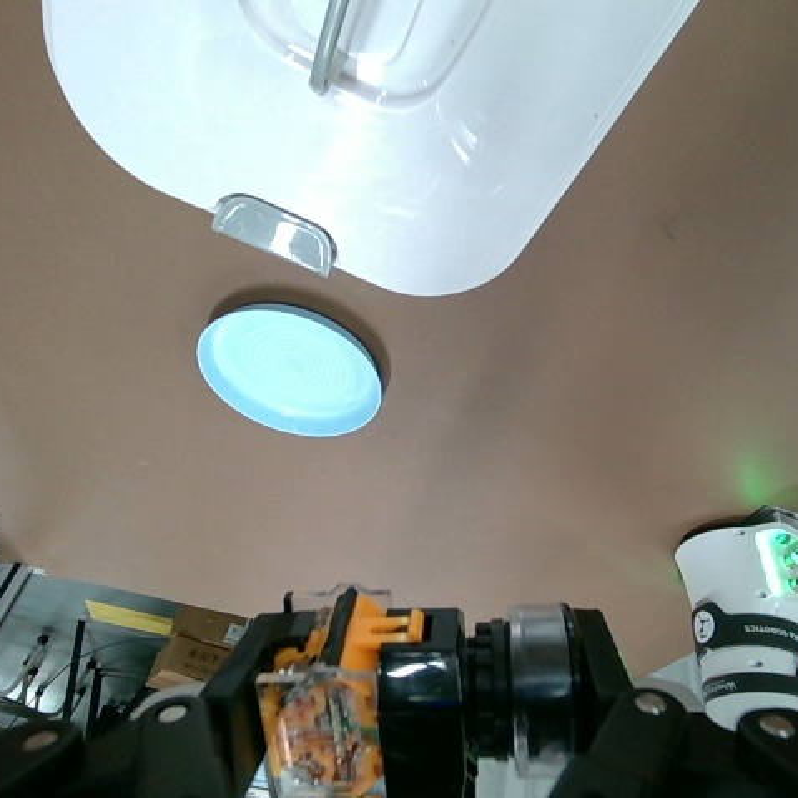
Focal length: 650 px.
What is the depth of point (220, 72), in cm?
28.6
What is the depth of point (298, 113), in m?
0.297
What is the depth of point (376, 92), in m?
0.286
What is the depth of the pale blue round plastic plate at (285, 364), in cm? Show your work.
True size ≈ 19.1 cm
Edges: (199, 339), (381, 399)
Size in pixels = sqrt((381 - 199)^2 + (399 - 339)^2) = 192 px
Distance from the camera = focal length * true size / size in pixels = 650 * 19.1 / 192 = 64.7 cm
